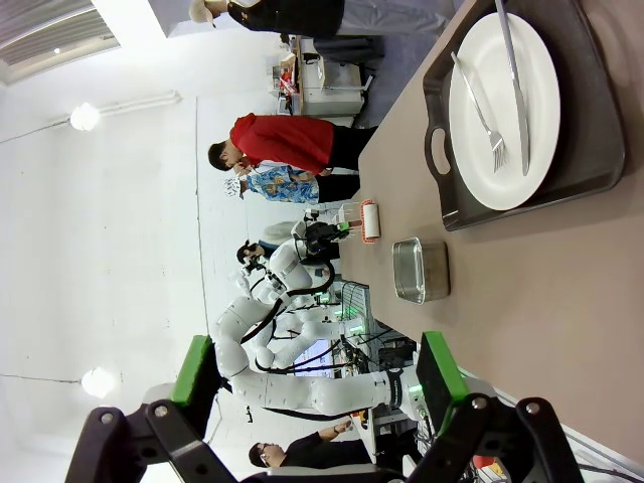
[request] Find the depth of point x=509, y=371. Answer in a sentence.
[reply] Along the camera's viewing axis, point x=509, y=371 is 45.5 cm out.
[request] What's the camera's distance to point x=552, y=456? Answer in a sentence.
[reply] The depth of point x=552, y=456 is 6.8 cm.
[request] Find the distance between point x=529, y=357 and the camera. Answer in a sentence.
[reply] The range from the camera to point x=529, y=357 is 40.7 cm.
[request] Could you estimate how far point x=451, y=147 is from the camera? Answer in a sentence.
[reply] Point x=451, y=147 lies at roughly 58.5 cm from the camera.
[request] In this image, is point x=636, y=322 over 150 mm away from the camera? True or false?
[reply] True.
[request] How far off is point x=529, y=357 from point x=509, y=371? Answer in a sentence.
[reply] Between point x=509, y=371 and point x=529, y=357, the distance is 6.0 cm.
